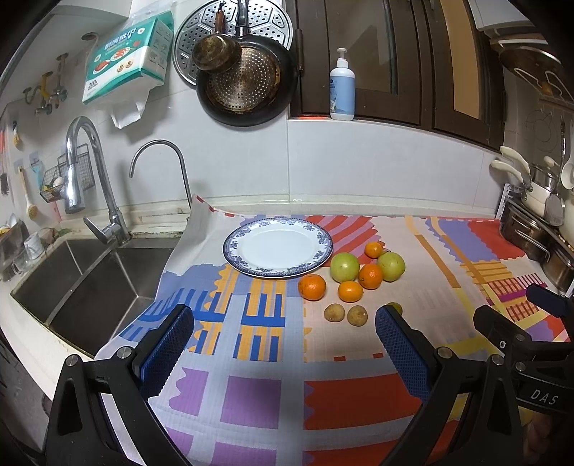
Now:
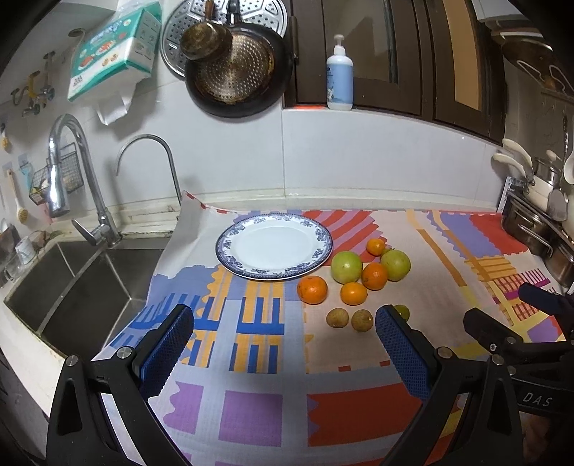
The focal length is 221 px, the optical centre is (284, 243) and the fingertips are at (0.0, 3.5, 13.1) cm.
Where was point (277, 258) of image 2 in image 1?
[280, 258]
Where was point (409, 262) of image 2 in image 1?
[403, 264]
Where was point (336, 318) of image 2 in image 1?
[333, 312]
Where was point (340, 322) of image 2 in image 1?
[336, 316]
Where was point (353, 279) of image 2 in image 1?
[351, 278]
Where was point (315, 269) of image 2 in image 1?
[315, 268]
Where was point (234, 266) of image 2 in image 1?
[240, 265]
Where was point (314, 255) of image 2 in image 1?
[315, 256]
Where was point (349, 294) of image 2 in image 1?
[346, 292]
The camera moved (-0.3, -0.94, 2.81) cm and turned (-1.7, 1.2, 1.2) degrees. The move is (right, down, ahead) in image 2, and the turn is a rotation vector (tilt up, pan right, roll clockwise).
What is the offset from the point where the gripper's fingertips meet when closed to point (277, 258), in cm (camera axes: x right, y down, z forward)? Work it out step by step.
Match in image 1: (280, 258)
Lens distortion: small
Without the rotation = (280, 258) rotated by (1.7, -1.2, -1.2) degrees = (276, 252)
Disparity in y = 252 − 258 = -6 px, too small to triangulate
Depth by eye ≈ 38.6 cm
Right of the camera = (x − centre x) × depth ÷ focal length = (277 − 284) × 38.6 ÷ 221 = -1.2 cm
Down from the camera = (y − centre y) × depth ÷ focal length = (258 − 243) × 38.6 ÷ 221 = 2.6 cm
Offset = (right, down, depth) − fingertips = (-1.2, 2.6, 38.6) − (0.0, 3.5, 13.1) = (-1.2, -0.9, 25.5) cm
Is that point where the fingertips would close? no
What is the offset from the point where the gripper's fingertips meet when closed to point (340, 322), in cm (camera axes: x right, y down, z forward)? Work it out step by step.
Match in image 1: (336, 316)
Lens distortion: small
Without the rotation = (336, 316) rotated by (1.7, -1.2, -1.2) degrees = (332, 307)
Disparity in y = 307 − 322 = -15 px
Pixels from centre = 307 − 243 = 64 px
Depth = (focal length × move down − pixels from centre × move ahead) ÷ disparity = (221 × (-0.94) − 64 × 2.81) ÷ (-15) = (-207.74 − 179.84) ÷ (-15) = -387.58 ÷ (-15) = 25.8 cm
Right of the camera ≈ 7.0 cm
Down from the camera ≈ 9.9 cm
Offset = (right, down, depth) − fingertips = (7.0, 9.9, 25.8) − (0.0, 3.5, 13.1) = (7.0, 6.4, 12.7) cm
Is that point where the fingertips would close? no
